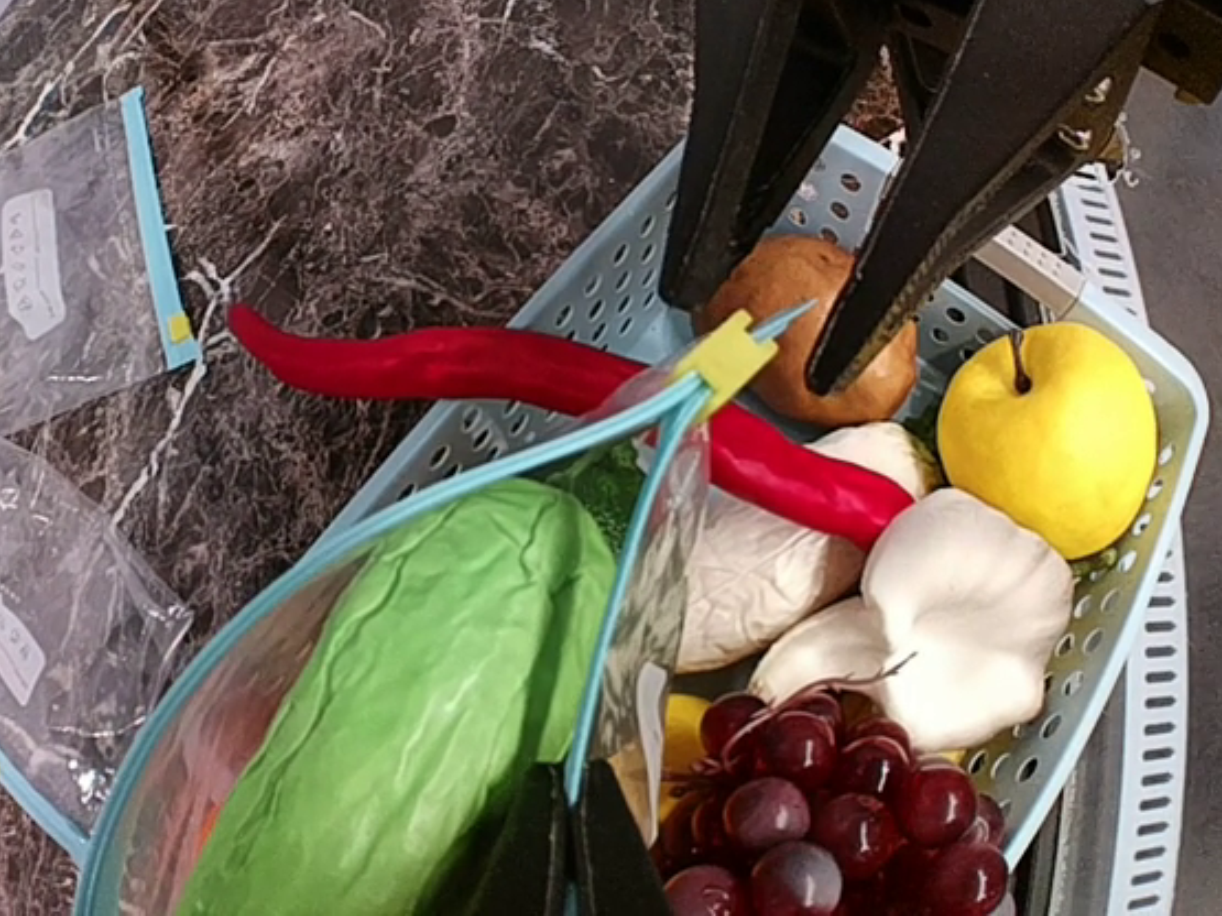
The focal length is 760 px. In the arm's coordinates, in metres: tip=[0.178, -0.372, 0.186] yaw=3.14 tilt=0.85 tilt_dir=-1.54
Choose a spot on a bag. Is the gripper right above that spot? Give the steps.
Bag: at (36, 628)
Going straight down, the gripper lands at: (590, 747)
Gap right in the picture ≈ -0.238 m
Gap up in the picture ≈ 0.031 m
Picture right, in the arm's axes = (cos(yaw), sin(yaw)) = (cos(3.14), sin(3.14)) = (-1.000, 0.002)
Picture up, in the arm's axes = (-sin(yaw), cos(yaw)) = (-0.002, -1.000)
Move = gap right × picture right + gap up × picture up = -0.238 × (-1.000, 0.002) + 0.031 × (-0.002, -1.000) = (0.238, -0.031) m
Goal = tip + move = (0.178, -0.372) + (0.238, -0.031) = (0.416, -0.403) m
Length of the move = √(0.238² + (-0.031)²) = 0.240 m
Lined up (within 0.02 m)? 0.240 ≥ 0.02, so no
